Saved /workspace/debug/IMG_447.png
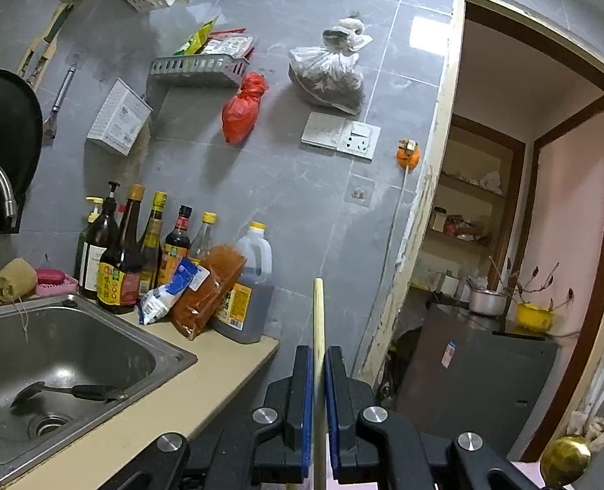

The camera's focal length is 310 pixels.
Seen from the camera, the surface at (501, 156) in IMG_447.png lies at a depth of 1.82 m.
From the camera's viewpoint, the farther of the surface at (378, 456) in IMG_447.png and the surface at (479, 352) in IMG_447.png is the surface at (479, 352) in IMG_447.png.
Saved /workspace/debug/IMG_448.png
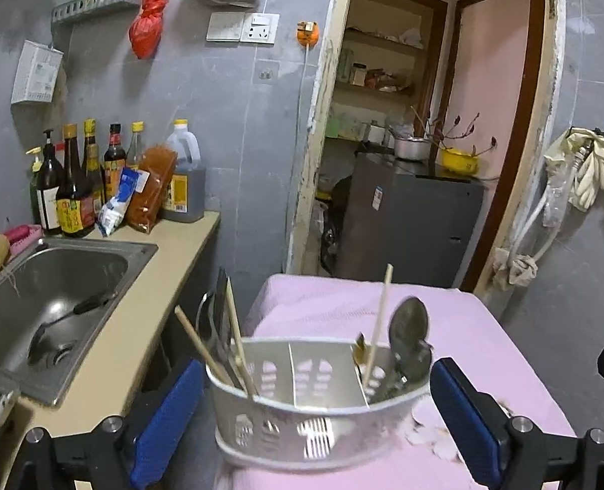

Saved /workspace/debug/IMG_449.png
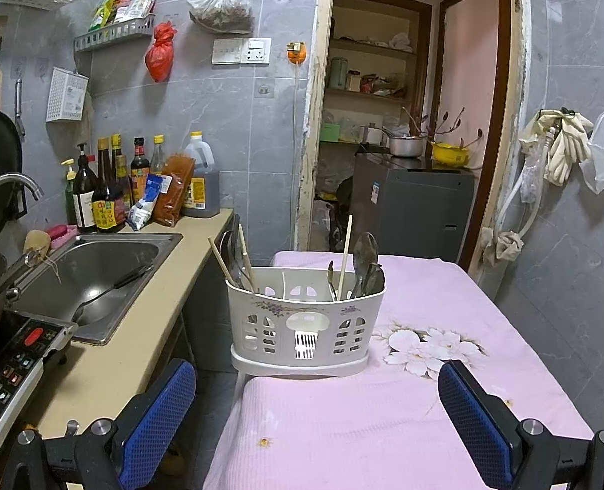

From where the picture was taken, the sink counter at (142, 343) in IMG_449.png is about 0.39 m away.
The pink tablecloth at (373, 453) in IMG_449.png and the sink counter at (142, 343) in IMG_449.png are 0.35 m apart.
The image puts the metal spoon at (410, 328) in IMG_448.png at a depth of 0.24 m.
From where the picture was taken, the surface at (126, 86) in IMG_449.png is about 0.79 m away.
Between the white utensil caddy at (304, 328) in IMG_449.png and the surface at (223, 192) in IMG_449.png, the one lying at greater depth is the surface at (223, 192) in IMG_449.png.
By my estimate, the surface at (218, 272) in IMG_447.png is 0.61 m from the camera.
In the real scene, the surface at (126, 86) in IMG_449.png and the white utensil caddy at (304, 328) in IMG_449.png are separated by 0.96 m, point to point.
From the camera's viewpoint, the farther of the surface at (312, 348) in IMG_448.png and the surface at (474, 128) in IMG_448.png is the surface at (474, 128) in IMG_448.png.
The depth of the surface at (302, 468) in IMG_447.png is 0.06 m.
